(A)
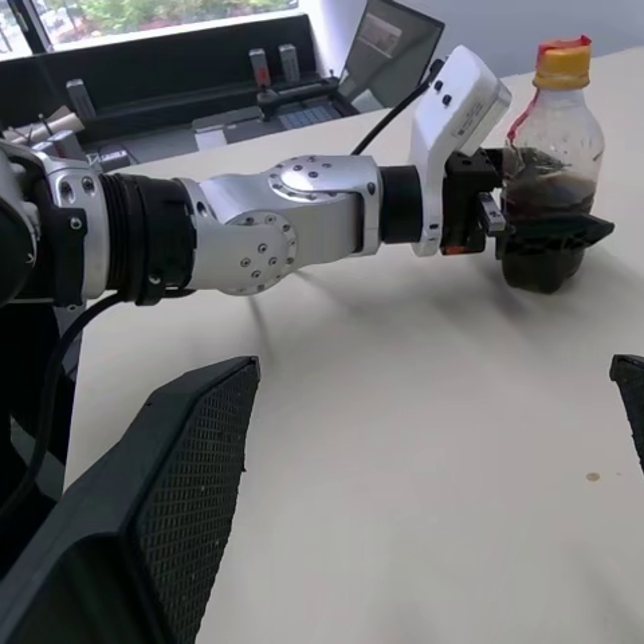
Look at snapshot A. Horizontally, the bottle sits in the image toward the right.
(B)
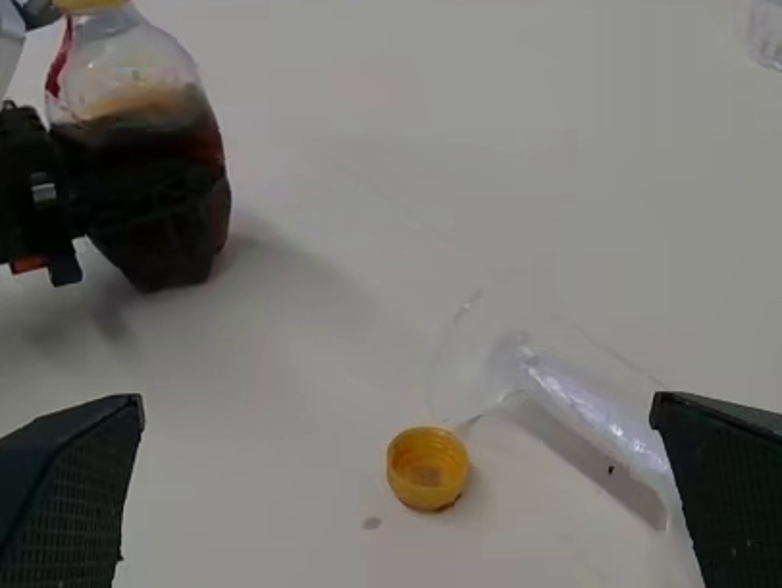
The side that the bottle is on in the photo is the left.
